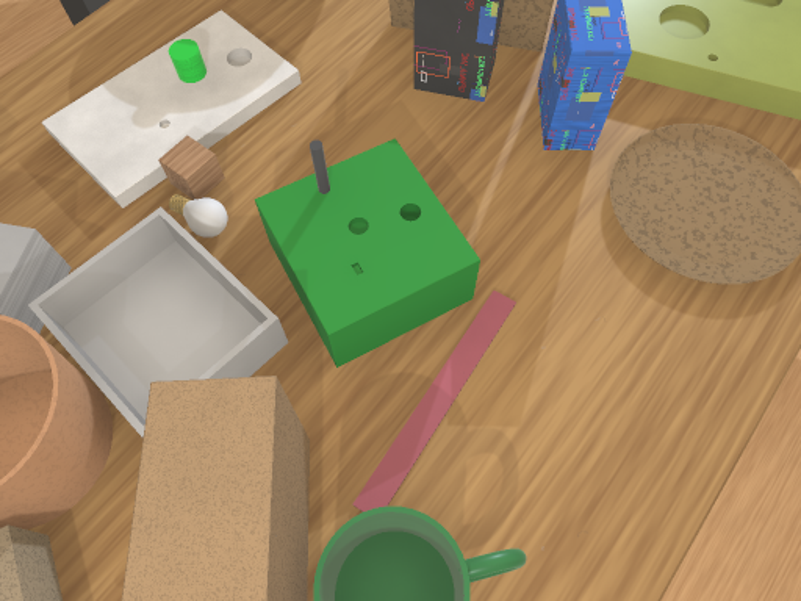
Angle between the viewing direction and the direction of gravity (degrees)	27°
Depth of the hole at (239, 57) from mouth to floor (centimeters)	1.0 centimeters
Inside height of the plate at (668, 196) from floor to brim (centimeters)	0.8 centimeters
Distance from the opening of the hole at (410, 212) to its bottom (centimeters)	1.6 centimeters
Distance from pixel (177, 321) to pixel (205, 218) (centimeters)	8.0 centimeters
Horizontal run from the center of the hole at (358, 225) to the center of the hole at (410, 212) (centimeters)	3.8 centimeters
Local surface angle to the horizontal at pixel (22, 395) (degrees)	0°
